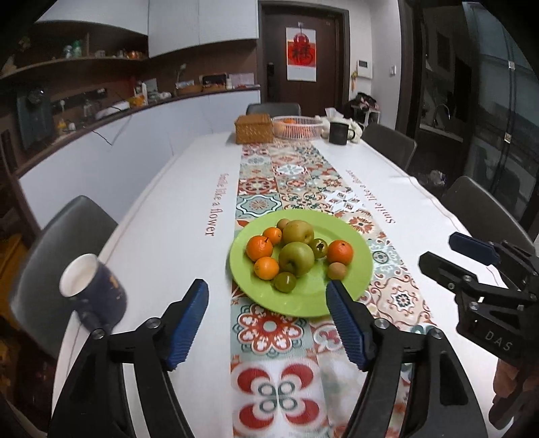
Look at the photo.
Q1. At what distance from the camera does the white basket appear, in cm?
A1. I'd estimate 82.0 cm.

Q2. Width of the green apple at <296, 257> greater than 2 cm? Answer yes or no.
A2. Yes

Q3. depth of the green apple at <296, 257>
Report lengths in cm.
A3. It's 26.7 cm away.

Q4. Pick the farther one: the black mug at <339, 129> or the green plate.
A4. Farther: the black mug

